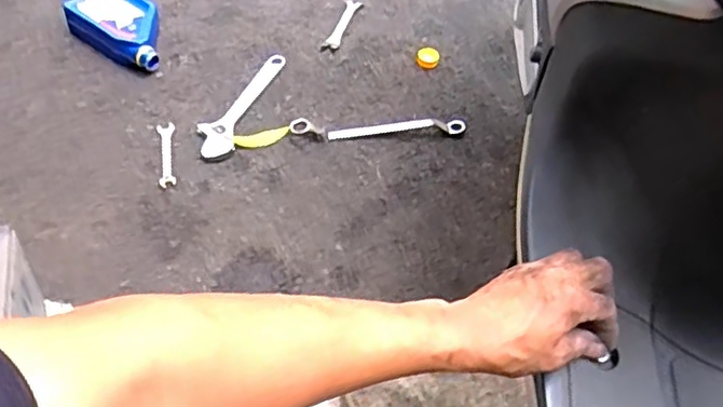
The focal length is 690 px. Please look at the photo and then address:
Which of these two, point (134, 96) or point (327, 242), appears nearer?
point (327, 242)

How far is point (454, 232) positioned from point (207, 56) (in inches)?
23.25

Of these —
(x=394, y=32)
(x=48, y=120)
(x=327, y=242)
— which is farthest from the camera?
(x=394, y=32)

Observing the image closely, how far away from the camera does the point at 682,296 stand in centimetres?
56.1

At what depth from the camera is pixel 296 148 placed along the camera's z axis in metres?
1.138

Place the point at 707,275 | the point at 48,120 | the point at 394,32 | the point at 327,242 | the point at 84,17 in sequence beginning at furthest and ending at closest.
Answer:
the point at 394,32 > the point at 84,17 > the point at 48,120 > the point at 327,242 > the point at 707,275

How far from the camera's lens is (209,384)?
1.173 ft

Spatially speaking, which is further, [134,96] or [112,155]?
[134,96]

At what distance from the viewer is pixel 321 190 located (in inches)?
42.74

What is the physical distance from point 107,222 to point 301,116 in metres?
0.369

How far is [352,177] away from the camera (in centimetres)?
110.0

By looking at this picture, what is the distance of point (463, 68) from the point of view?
1.320 metres

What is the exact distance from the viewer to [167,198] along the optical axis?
1.051 metres

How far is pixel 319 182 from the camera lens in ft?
3.593

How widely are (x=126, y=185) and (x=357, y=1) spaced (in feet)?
2.161

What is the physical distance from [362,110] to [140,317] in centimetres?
90.9

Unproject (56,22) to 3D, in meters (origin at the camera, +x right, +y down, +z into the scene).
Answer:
(-0.575, -0.342, 1.289)

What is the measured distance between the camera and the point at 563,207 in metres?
0.619

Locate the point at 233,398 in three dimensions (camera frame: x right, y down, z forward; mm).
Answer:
(-69, 105, 371)

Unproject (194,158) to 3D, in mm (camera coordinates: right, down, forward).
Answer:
(-268, -73, 1100)

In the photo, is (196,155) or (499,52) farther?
(499,52)

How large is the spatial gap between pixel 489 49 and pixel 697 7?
93.2 cm

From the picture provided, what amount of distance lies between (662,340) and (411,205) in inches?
21.76
